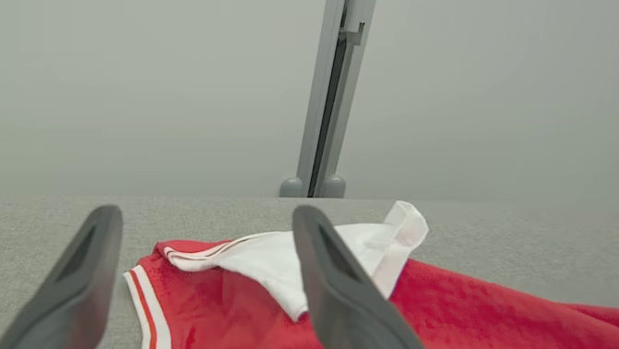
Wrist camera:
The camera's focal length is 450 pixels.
**Looking from the camera, how much further away is the surface at (507, 102) than the surface at (368, 215)?
[A] 180 cm
[B] 21 cm
[C] 88 cm
[D] 43 cm**
[D]

**Which object lies further away from the lens, the surface at (598, 180) or the surface at (601, 7)?
[A] the surface at (598, 180)
[B] the surface at (601, 7)**
[A]

**what is distance of the surface at (535, 114) to the camera
[A] 90 cm
[B] 42 cm**
[A]

**From the camera, how far is the surface at (334, 61)?
[A] 76 cm
[B] 37 cm**
[A]

**Depth estimate for the surface at (55, 151), please.
[A] 177 cm
[B] 39 cm
[C] 107 cm
[D] 65 cm**
[D]

**Distance from the surface at (601, 7) to the surface at (334, 61)?
[A] 46 cm
[B] 69 cm**
[A]

**How far is the surface at (598, 180) away from the surface at (535, 114)?
[A] 11 cm
[B] 16 cm
[C] 24 cm
[D] 7 cm**
[C]

